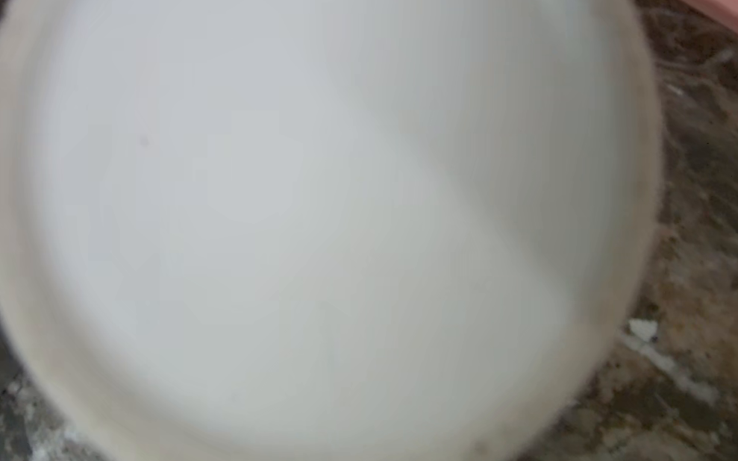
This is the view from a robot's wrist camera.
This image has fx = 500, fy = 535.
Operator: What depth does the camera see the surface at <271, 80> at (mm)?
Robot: 53 millimetres
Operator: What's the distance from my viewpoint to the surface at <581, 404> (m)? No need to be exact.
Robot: 0.15 metres
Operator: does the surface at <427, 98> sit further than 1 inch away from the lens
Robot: yep
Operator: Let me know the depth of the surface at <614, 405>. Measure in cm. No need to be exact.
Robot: 15 centimetres
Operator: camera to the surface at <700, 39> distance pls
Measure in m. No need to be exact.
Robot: 0.15 metres
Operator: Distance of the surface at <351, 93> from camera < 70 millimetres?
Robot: yep
